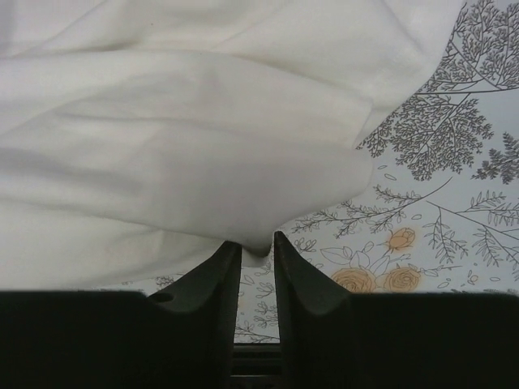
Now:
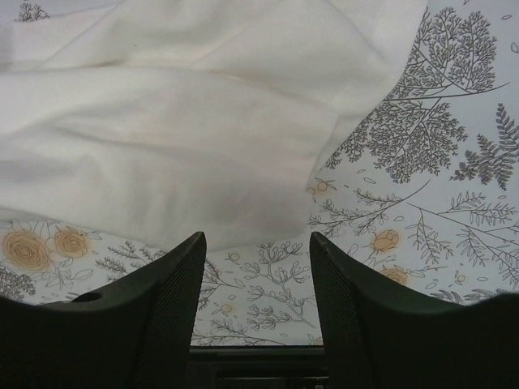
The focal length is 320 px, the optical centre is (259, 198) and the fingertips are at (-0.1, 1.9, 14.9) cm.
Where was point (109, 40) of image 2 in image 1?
[121, 18]
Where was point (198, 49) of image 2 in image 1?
[219, 31]
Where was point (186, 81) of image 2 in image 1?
[211, 63]
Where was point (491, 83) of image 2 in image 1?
out of view
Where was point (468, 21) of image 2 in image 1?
[505, 13]
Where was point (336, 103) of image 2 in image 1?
[369, 91]
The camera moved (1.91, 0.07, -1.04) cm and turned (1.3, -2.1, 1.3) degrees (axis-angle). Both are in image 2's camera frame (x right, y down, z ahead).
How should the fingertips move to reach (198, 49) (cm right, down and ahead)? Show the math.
Match in image 1: (219, 31)
Lens distortion: small
With the camera's turn undone = (219, 31) rotated by (-1.3, 2.1, -1.3) degrees = (228, 42)
Disparity in x = 228 - 198 = 30 px
Pixels from centre = 228 - 259 = -31 px
Depth = (focal length * move right - pixels from centre * move ahead) / disparity = (320 * 1.91 - (-31) * (-1.04)) / 30 = (611.2 - 32.24) / 30 = 578.96 / 30 = 19.3 cm
Right of the camera = (x - centre x) * depth / focal length = (198 - 259) * 19.3 / 320 = -3.7 cm
Down from the camera = (y - centre y) * depth / focal length = (49 - 198) * 19.3 / 320 = -9.0 cm
From the fingertips = (right, down, depth) - fingertips = (-3.7, -9.0, 19.3) - (-0.1, 1.9, 14.9) = (-3.6, -10.9, 4.4) cm
Between the fingers? no
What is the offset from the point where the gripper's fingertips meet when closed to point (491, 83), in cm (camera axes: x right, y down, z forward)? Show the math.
Match in image 1: out of view, so can't triangulate
Depth ~ 19.2 cm
Right of the camera ~ 14.2 cm
Down from the camera ~ -7.0 cm
From the fingertips = (right, down, depth) - fingertips = (14.2, -7.0, 19.2) - (-0.1, 1.9, 14.9) = (14.3, -8.9, 4.3) cm
Between the fingers? no
